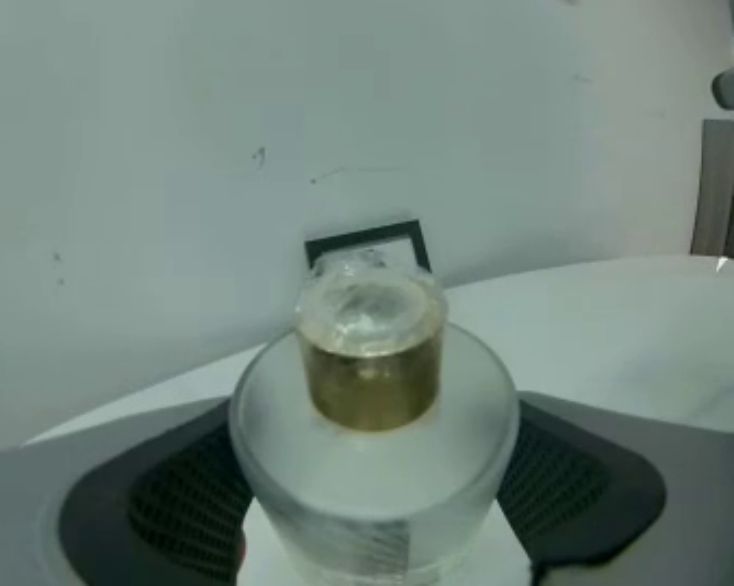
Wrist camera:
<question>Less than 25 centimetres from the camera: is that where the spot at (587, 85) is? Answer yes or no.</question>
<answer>No</answer>
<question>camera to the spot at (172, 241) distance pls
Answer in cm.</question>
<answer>Around 32.1 centimetres</answer>
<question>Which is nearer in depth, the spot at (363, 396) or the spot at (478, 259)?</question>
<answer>The spot at (363, 396)</answer>
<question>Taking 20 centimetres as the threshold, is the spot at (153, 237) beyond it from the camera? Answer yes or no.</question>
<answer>Yes</answer>
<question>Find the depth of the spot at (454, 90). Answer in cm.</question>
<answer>Around 37.9 centimetres</answer>
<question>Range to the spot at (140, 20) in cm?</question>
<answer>Around 22.1 centimetres</answer>
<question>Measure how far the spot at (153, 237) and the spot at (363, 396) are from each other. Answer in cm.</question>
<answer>Around 34.8 centimetres</answer>
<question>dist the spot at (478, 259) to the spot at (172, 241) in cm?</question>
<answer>Around 41.7 centimetres</answer>
